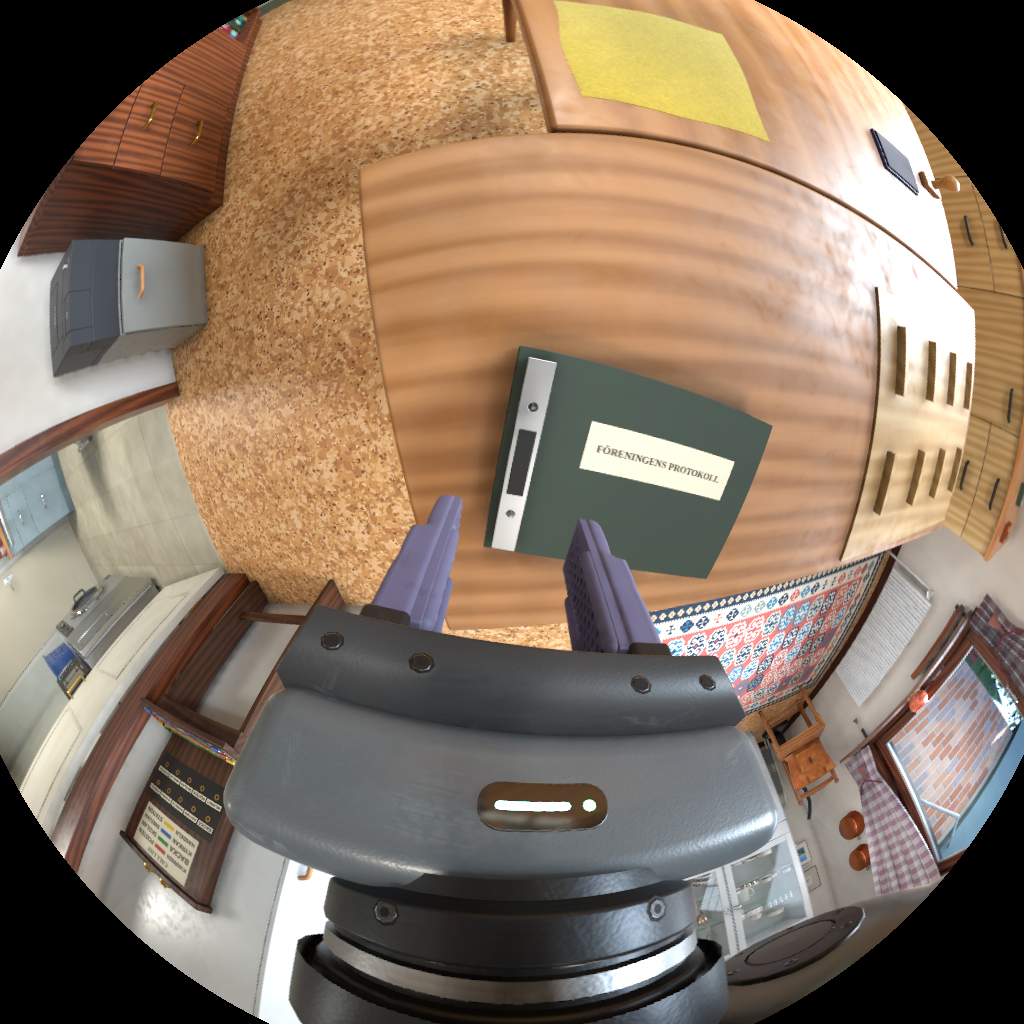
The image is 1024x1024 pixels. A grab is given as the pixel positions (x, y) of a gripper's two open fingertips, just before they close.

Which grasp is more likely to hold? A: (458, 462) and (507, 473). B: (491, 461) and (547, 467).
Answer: B

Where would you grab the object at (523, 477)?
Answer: [[492, 454], [548, 464]]

